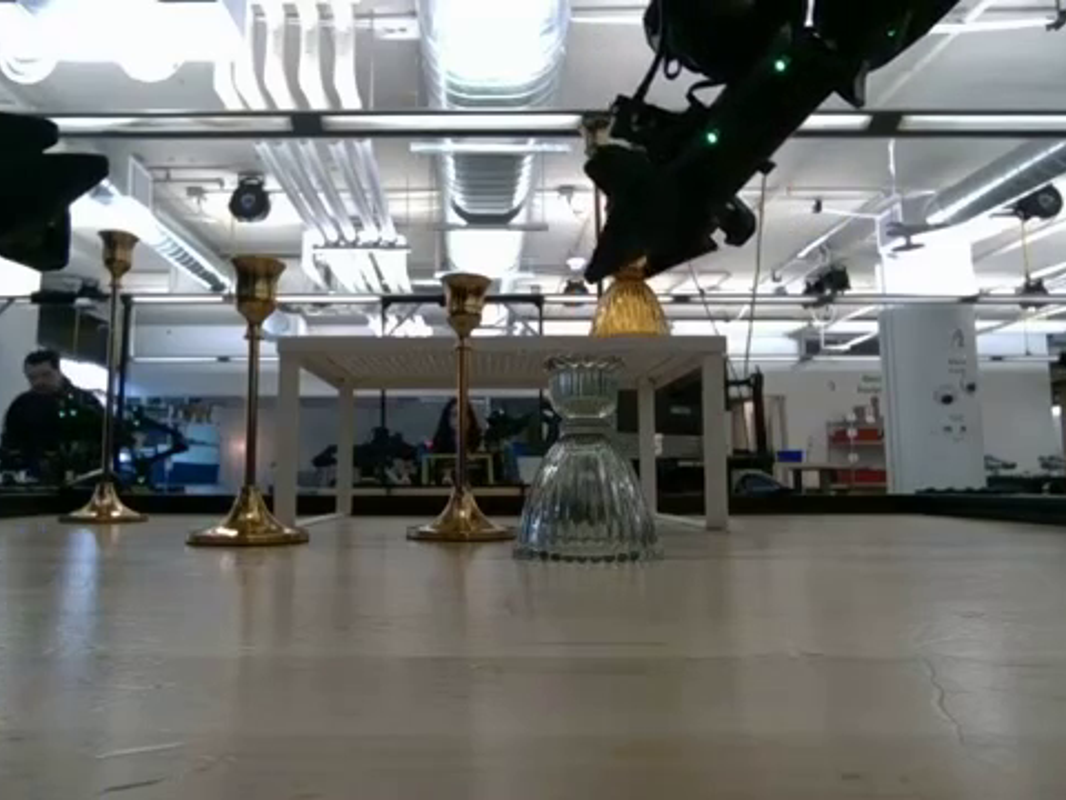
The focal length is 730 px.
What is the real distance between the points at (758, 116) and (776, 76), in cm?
2.5
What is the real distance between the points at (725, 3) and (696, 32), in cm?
2.4
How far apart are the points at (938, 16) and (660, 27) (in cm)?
17.7
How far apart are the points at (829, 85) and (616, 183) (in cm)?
14.5
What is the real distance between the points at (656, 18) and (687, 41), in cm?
3.2
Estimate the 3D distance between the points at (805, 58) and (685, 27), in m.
0.087
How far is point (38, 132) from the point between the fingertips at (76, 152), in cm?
2.4
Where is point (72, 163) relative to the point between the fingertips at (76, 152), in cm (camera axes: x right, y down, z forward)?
-1.4, -0.2, 2.2
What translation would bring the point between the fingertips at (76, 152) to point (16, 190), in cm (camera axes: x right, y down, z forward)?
-5.0, 1.0, 3.2
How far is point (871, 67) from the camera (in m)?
0.494
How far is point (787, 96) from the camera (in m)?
0.471
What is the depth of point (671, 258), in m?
0.587
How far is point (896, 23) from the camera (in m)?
0.452
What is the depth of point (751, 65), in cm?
48.1
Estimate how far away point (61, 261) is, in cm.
46.1
